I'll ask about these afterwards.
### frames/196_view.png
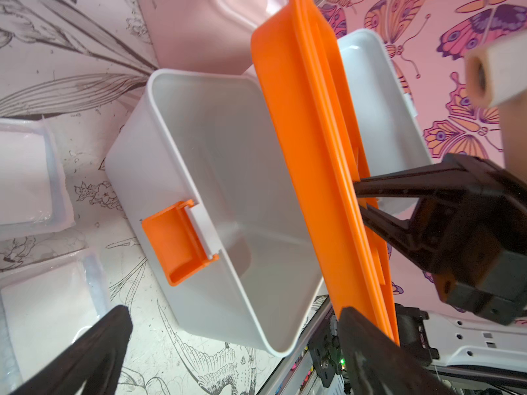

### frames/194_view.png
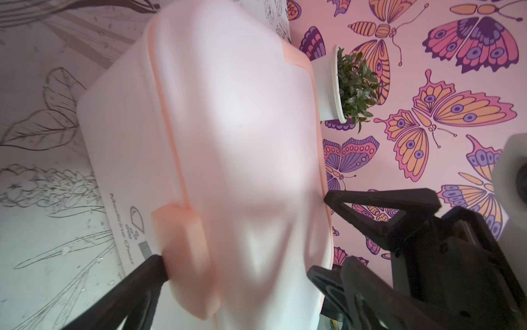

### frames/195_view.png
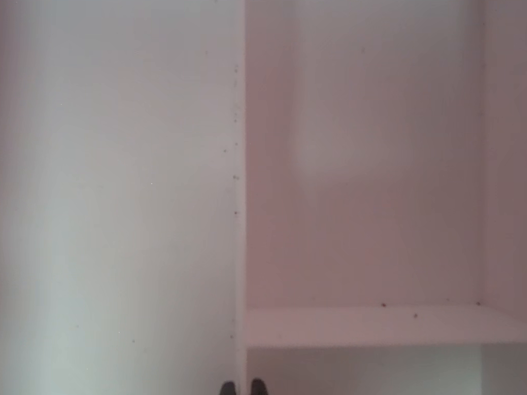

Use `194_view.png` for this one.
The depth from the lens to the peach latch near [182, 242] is 3.2 in.
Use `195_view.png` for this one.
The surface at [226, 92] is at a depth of 4.1 in.
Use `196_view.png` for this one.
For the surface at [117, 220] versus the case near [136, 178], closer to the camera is the case near [136, 178].
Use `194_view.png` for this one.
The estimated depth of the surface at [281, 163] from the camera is 4.5 in.
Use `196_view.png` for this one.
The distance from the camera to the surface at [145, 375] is 7.8 in.
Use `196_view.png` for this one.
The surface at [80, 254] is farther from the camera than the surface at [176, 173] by 1.4 in.
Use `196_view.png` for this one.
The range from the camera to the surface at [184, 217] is 5.3 in.
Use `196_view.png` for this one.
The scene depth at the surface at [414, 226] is 7.1 in.
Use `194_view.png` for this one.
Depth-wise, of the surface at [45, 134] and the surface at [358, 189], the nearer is the surface at [45, 134].
